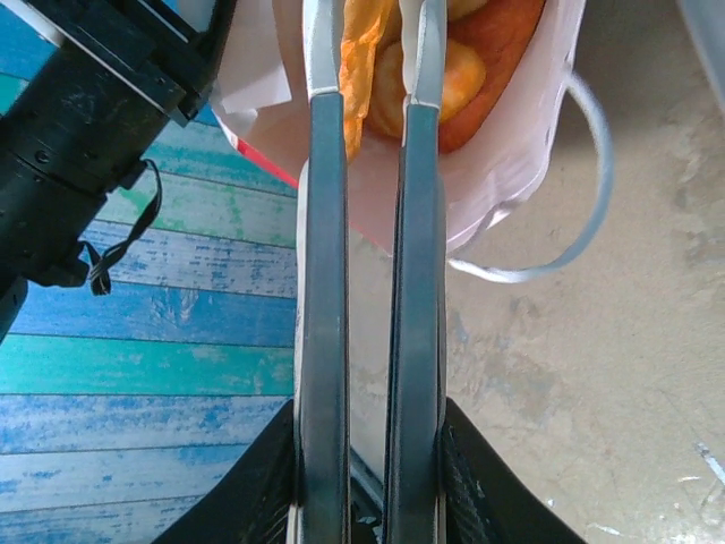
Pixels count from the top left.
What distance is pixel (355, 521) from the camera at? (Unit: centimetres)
Approximately 47 centimetres
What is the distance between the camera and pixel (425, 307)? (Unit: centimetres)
Approximately 8 centimetres
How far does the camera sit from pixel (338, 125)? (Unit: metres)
Approximately 0.09 metres
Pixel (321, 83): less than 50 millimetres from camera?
No
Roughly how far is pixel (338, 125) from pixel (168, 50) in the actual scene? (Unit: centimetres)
Approximately 16 centimetres
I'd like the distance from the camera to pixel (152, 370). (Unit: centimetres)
Approximately 65 centimetres
